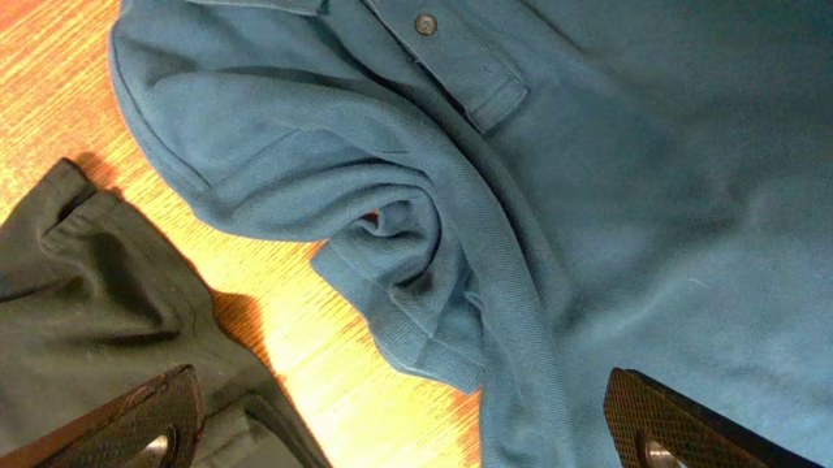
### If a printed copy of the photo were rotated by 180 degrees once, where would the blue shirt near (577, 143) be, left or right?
left

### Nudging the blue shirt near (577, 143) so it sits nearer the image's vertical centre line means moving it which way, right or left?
left

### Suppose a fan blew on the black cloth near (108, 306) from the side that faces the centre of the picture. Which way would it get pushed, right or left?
left

